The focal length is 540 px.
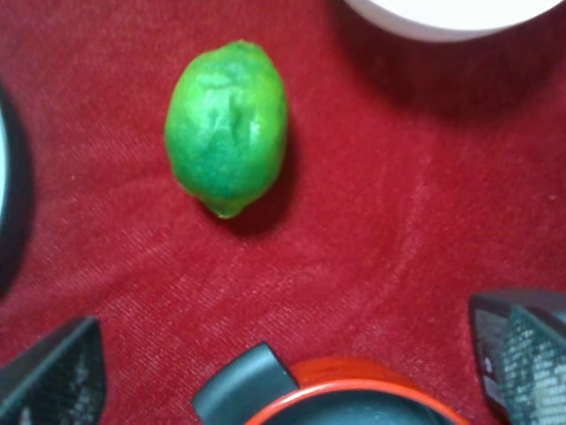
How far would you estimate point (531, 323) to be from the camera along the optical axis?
107 mm

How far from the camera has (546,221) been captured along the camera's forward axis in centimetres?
31.5

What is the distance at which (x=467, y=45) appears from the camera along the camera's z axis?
32.0 cm

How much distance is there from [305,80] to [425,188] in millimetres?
94

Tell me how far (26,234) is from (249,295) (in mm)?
130

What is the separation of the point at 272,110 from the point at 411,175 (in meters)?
0.101

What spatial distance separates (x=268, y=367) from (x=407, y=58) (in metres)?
0.193

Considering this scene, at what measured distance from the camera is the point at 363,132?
1.029 feet

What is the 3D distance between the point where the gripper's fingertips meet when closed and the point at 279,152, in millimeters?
157

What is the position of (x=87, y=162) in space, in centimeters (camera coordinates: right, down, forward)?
(-11.2, -2.9, 30.7)

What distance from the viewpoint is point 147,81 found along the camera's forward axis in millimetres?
311

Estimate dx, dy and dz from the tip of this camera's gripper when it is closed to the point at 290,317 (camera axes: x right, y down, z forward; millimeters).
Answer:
(1, 29, 186)

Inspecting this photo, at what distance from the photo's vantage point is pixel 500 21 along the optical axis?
0.249m

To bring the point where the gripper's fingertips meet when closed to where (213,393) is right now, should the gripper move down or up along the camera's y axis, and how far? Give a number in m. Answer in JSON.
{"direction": "down", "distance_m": 0.051}

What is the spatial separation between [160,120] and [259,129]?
8.4cm

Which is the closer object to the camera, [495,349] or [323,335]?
[495,349]

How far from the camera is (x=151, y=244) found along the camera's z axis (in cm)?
30.6

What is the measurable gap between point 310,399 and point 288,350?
2.9 cm

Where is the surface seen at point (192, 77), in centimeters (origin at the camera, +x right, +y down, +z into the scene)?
(-4.4, -6.4, 25.5)

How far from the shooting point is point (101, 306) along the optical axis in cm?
30.4

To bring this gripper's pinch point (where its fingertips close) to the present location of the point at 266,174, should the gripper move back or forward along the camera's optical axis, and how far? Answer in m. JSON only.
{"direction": "forward", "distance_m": 0.141}

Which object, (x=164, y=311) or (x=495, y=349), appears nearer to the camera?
(x=495, y=349)

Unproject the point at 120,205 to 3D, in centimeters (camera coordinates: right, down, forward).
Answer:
(-9.3, -0.4, 30.7)

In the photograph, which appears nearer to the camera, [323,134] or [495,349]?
[495,349]

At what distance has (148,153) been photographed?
1.013 ft
